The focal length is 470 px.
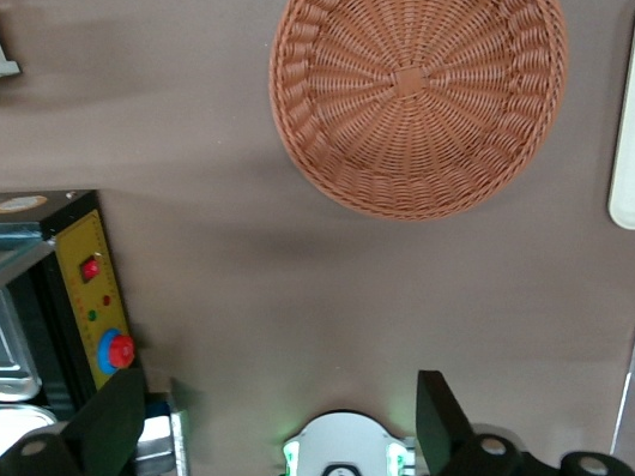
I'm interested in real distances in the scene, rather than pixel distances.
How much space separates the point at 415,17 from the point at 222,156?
0.880 feet

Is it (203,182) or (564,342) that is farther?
(564,342)

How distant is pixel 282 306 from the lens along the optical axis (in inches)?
25.33

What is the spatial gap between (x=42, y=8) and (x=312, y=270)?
437 millimetres

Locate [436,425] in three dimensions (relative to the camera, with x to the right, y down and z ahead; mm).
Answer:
(31, 49, 121)

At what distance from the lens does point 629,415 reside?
2.190 feet

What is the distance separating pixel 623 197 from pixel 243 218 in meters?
0.46

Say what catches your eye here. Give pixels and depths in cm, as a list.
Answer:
- basket (418, 73): 49.8 cm
- red button (91, 269): 57.2 cm

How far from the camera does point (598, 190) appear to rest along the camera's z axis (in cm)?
54.3

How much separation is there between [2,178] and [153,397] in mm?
372

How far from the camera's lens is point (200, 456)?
2.538 ft

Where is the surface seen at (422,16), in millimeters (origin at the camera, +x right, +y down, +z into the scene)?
(108, -230, 475)

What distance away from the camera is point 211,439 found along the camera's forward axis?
757mm

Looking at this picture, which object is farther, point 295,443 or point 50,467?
point 295,443

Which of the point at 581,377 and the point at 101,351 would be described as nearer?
the point at 101,351

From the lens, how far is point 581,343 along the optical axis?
628 mm

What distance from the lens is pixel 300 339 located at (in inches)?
26.11

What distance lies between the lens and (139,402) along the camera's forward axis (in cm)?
14.5
